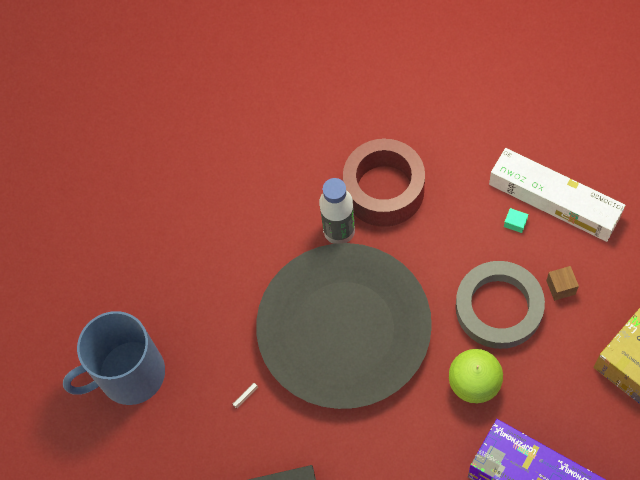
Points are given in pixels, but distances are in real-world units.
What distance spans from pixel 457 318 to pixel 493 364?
4.24 inches

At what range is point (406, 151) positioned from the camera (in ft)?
5.139

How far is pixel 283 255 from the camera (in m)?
1.567

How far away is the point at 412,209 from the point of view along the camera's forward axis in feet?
5.116

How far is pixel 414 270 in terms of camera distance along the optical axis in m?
1.546

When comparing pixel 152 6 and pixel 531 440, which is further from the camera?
pixel 152 6

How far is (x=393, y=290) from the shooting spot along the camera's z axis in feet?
5.004

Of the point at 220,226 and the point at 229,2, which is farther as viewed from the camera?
the point at 229,2

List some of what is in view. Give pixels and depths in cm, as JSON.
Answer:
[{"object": "cube", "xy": [562, 283], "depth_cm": 149.2}]

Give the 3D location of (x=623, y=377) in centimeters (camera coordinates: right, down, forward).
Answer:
(37.9, 17.2, 142.4)

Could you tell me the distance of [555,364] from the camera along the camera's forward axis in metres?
1.479

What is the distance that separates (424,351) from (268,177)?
0.344m

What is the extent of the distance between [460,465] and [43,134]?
76.6cm

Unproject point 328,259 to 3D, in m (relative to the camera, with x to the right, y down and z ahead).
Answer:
(0.011, 0.026, 1.543)

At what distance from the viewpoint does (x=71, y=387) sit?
4.729 ft

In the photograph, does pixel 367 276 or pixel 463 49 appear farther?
pixel 463 49

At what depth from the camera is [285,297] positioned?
1.528 meters

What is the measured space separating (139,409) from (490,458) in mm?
459
